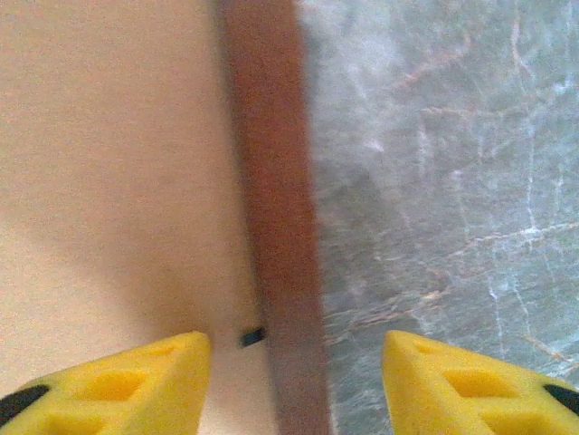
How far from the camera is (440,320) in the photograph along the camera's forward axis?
113 mm

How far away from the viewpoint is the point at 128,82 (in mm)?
79

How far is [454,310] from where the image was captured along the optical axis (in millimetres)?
112

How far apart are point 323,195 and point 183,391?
0.056m

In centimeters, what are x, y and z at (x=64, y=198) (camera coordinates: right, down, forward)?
(-5.6, -0.4, 8.6)

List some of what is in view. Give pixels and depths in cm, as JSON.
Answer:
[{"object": "board", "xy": [118, 163], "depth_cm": 8.5}, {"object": "moulding", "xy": [272, 181], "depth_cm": 9.0}]

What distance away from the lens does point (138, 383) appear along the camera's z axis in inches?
2.78

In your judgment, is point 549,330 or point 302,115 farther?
point 549,330

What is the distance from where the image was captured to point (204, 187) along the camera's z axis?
8.9cm

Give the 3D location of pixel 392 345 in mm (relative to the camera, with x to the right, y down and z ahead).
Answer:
(24, 31, 85)

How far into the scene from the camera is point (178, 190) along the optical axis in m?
0.089

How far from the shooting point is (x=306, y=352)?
0.108 metres

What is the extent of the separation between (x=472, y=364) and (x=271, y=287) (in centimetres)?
5.2

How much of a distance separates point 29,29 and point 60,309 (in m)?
0.069

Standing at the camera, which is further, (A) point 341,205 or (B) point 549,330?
(B) point 549,330

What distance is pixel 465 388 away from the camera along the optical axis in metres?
0.072
